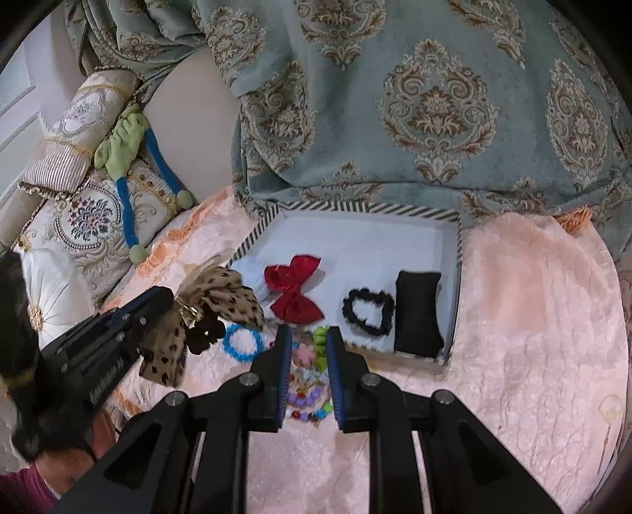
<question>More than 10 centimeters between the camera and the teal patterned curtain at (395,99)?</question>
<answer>yes</answer>
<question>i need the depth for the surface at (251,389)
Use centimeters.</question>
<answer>7.3 centimeters</answer>
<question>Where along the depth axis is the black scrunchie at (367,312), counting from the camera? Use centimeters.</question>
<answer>28.0 centimeters</answer>
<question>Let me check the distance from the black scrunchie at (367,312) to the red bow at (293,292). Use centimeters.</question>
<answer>9.8 centimeters</answer>
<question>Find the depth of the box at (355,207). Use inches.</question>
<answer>15.0 inches</answer>
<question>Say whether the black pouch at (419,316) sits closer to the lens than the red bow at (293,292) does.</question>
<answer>yes</answer>
